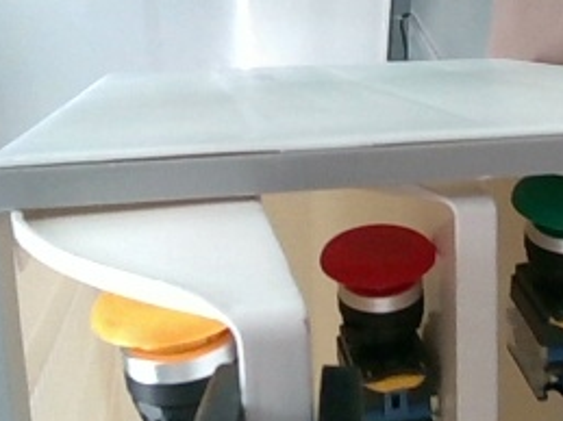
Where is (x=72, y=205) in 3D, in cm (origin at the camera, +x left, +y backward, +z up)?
(5.4, -22.3, 0.2)

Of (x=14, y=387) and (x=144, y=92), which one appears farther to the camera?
(x=144, y=92)

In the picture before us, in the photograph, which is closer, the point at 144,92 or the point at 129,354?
the point at 129,354

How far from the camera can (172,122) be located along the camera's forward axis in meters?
0.28

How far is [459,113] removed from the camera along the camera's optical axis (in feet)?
0.87

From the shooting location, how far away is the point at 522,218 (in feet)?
0.98

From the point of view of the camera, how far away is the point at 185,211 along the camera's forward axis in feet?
0.74

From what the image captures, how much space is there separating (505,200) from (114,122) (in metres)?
0.14

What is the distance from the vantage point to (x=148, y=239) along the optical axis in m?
0.20

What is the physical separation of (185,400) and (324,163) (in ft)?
0.23

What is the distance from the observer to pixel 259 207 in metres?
0.23

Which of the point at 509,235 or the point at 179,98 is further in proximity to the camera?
the point at 179,98

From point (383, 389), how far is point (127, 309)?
103 millimetres

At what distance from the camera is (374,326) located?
286mm

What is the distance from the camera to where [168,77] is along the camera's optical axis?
47.0 cm

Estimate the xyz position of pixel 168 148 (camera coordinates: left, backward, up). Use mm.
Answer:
(31, -232, 17)

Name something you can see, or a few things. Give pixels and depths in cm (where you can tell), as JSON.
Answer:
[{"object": "drawer", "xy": [279, 402], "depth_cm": 15.4}, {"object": "red-capped pushbutton", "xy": [379, 302], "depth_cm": 28.1}, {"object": "orange cap", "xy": [159, 324]}]

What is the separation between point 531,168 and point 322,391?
0.360 ft
